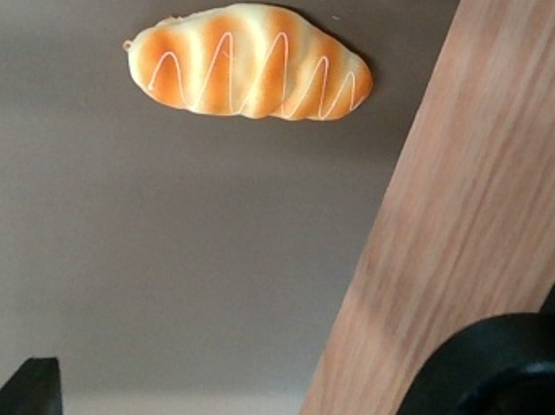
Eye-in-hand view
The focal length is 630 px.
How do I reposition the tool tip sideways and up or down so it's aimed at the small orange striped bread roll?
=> About 12 millimeters to the left and 63 millimeters up.
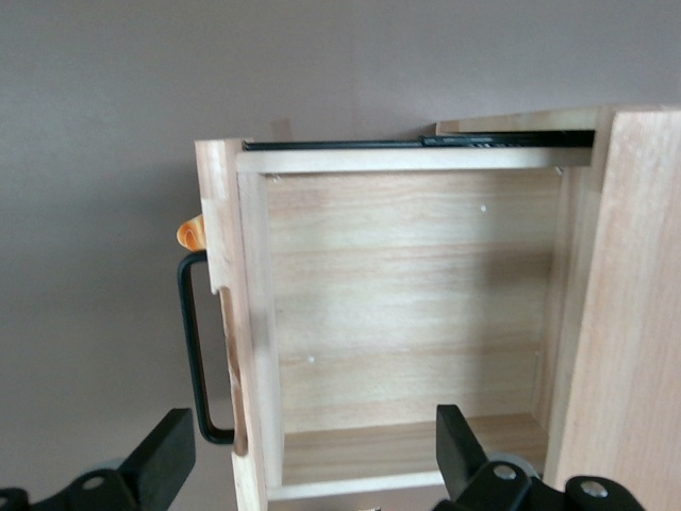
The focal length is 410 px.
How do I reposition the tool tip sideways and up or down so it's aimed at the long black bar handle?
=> About 93 millimeters to the left and 121 millimeters down.
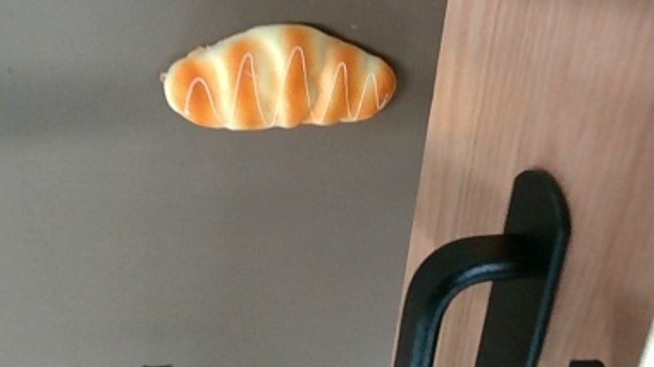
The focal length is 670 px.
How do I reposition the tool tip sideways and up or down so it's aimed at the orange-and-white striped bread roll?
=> About 66 millimeters to the left and 46 millimeters up.
